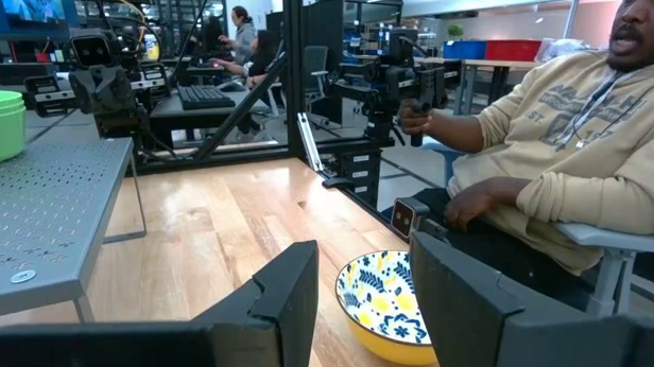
**Question:** What's the distance to the spot at pixel (565,170) from the camera position? Give it in millimeters. Roughly is fine.
**Answer:** ~550 millimetres

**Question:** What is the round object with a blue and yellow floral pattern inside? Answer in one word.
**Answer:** Bowl

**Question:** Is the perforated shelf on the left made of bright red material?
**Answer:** No, the perforated shelf on the left is grey.

**Question:** For the log: distance between the spot at pixel (588,204) and the beige hoodie at (548,128)? Give it in millimeters. Roughly is fine.
**Answer:** ~181 millimetres

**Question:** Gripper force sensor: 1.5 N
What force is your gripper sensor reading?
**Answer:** My gripper force sensor reads 1.5 N.

**Question:** From where this photo was taken, how far away is the beige hoodie at (548,128)? Give it in millimeters. Roughly is fine.
**Answer:** ~611 millimetres

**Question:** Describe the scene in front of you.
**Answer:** You are over a light wooden table in a busy workspace, with a patterned piece of tableware near your gripper and a metal shelf on the left. A man sits in a chair on the right holding a piece of equipment. Behind the table there are black frames, a keyboard and other people.

